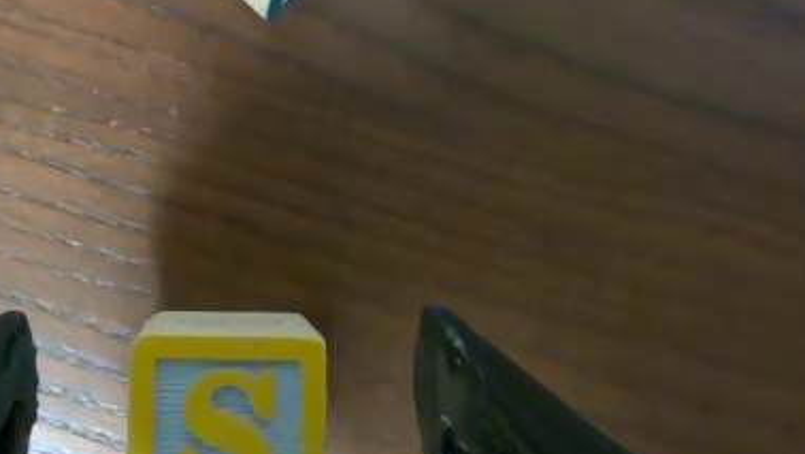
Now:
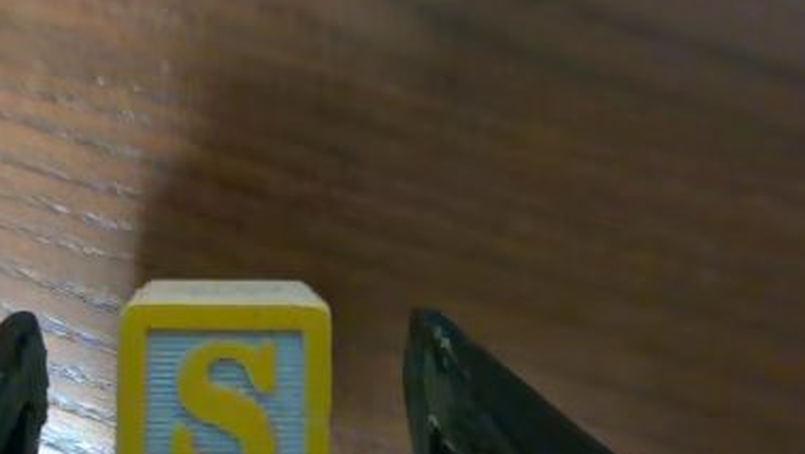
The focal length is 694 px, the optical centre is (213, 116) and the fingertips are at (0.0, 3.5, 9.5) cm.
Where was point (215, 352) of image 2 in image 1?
[219, 380]
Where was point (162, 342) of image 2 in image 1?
[170, 370]
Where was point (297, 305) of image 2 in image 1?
[295, 338]
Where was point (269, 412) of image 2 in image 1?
[269, 437]
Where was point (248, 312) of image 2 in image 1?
[249, 343]
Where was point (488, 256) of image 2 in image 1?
[475, 291]
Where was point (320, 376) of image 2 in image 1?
[316, 404]
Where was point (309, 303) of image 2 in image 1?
[307, 336]
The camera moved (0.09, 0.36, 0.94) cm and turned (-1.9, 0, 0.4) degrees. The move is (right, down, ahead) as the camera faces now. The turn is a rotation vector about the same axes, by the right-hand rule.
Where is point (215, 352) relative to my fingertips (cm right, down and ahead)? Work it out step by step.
Same point in image 1: (219, 380)
Lens distortion: small
With the camera's turn undone = (219, 380) rotated by (1.9, 0, -0.4) degrees = (221, 354)
Parallax in x = 221 - 215 = 6 px, too small to triangulate
Depth: about 8.9 cm
Right of the camera = (x - centre x) * depth / focal length = (215 - 213) * 8.9 / 694 = 0.0 cm
Down from the camera = (y - centre y) * depth / focal length = (352 - 116) * 8.9 / 694 = 3.0 cm
Offset = (right, down, depth) - fingertips = (0.0, 3.0, 8.9) - (0.0, 3.5, 9.5) = (0.0, -0.5, -0.6) cm
Between the fingers? yes
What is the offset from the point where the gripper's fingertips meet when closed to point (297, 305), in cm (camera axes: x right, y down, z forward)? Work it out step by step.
Same point in image 1: (295, 338)
Lens distortion: small
With the camera's turn undone = (295, 338) rotated by (1.9, 0, -0.4) degrees = (296, 312)
Parallax in y = 312 - 305 = 7 px, too small to triangulate
Depth: about 9.1 cm
Right of the camera = (x - centre x) * depth / focal length = (297 - 213) * 9.1 / 694 = 1.1 cm
Down from the camera = (y - centre y) * depth / focal length = (305 - 116) * 9.1 / 694 = 2.5 cm
Offset = (right, down, depth) - fingertips = (1.1, 2.5, 9.1) - (0.0, 3.5, 9.5) = (1.1, -1.0, -0.4) cm
Between the fingers? maybe
